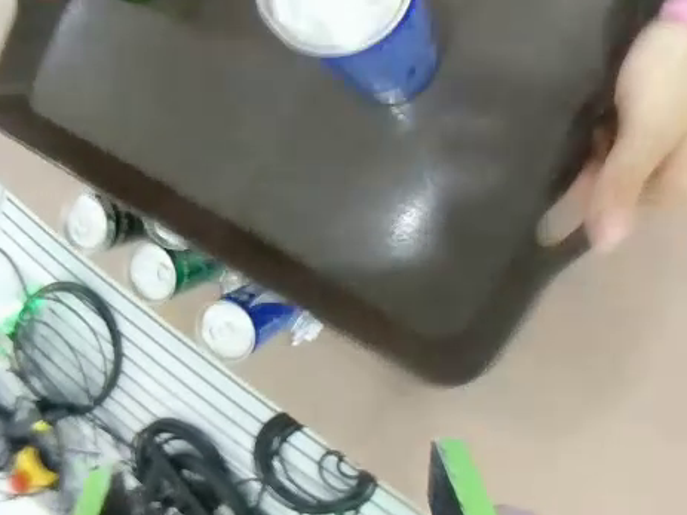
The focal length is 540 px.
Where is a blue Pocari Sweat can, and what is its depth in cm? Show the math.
Position in the image: (250, 313)
Opposite edges: (230, 293), (263, 344)
Span in pixels = sqrt((263 - 230)**2 + (344 - 293)**2) = 61 px
Actual span ~ 4.8 cm
Depth = focal length * actual span / span in pixels = 540 * 4.8 / 61 = 42.5 cm
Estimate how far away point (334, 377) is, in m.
0.555
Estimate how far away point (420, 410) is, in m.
0.535
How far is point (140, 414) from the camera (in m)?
0.845
